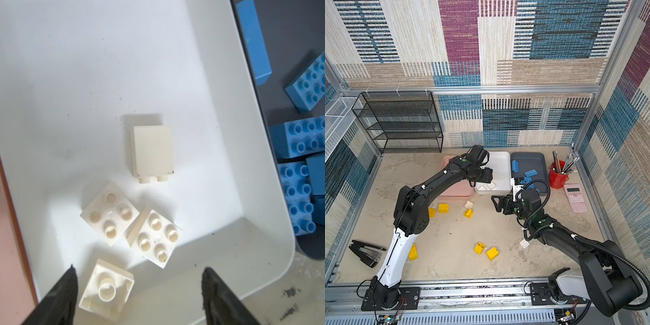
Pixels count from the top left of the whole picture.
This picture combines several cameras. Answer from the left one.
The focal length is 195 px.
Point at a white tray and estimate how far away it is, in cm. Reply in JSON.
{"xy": [82, 73], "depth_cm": 16.6}
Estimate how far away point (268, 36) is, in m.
0.209
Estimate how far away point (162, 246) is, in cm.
15.2
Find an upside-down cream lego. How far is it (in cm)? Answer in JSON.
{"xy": [106, 290], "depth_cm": 15.4}
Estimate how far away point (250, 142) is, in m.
0.166
